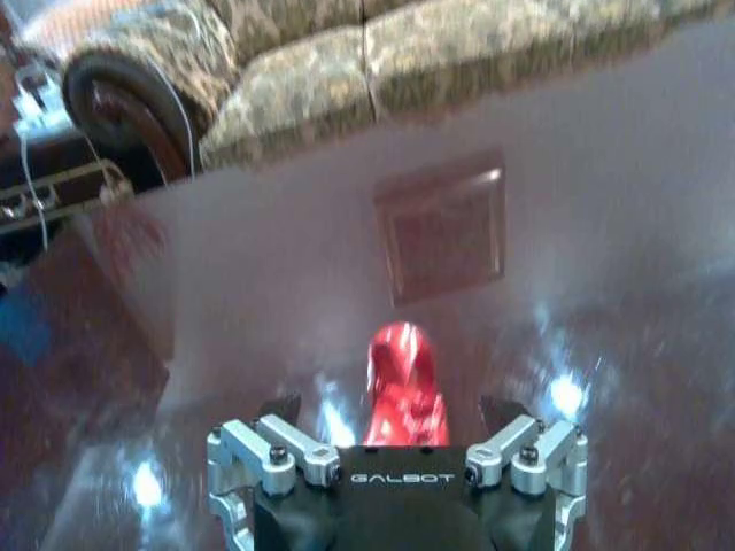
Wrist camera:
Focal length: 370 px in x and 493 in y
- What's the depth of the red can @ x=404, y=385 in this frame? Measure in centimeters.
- 26.5 centimeters
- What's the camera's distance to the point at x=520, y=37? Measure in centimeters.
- 98.0 centimeters
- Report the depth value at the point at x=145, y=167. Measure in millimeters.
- 1173 millimeters
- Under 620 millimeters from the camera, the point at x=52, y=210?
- no
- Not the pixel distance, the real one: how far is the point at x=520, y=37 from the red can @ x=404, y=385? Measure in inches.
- 38.1 inches
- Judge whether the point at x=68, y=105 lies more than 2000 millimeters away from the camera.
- no
